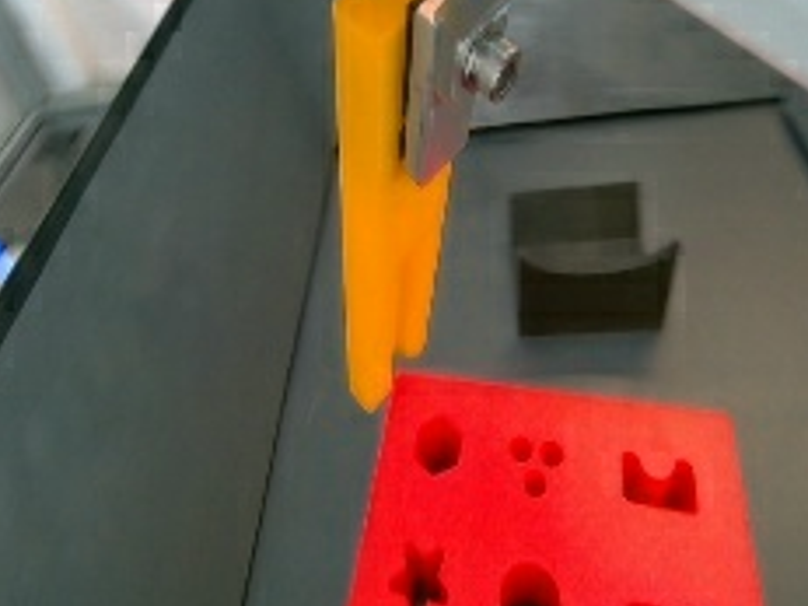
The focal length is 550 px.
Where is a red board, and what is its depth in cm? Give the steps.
Location: (512, 530)
Opposite edges: (369, 525), (746, 525)
Span in the image = 746 − 369 = 377 px
Physical span ≈ 22.8 cm
Distance from the camera = focal length × physical span ÷ span in the image = 550 × 22.8 ÷ 377 = 33.3 cm
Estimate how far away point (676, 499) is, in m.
0.353
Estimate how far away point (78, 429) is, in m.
0.370
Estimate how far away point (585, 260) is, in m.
0.508
